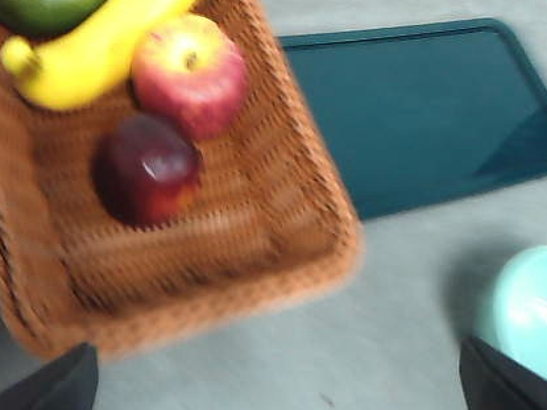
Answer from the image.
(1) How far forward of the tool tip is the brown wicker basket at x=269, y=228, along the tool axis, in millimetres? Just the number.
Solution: 261
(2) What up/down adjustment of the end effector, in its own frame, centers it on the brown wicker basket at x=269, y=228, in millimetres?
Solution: 77 down
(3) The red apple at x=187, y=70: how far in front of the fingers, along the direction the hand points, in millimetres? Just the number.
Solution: 255
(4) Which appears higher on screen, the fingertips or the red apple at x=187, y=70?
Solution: the red apple at x=187, y=70
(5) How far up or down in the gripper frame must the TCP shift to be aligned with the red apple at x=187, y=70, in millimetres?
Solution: 26 up
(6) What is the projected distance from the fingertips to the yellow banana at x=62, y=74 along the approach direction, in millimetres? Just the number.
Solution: 237
